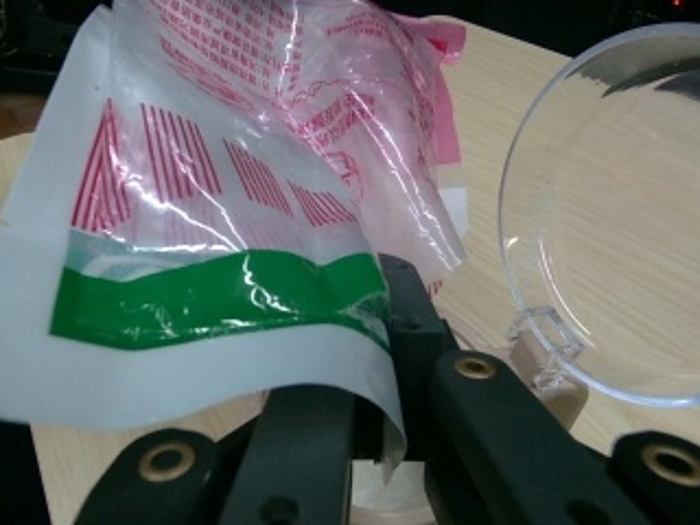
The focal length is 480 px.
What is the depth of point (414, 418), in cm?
7.9
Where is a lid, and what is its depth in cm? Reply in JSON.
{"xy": [626, 302], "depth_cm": 27.1}
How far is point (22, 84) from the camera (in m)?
0.143
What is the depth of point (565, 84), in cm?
11.4
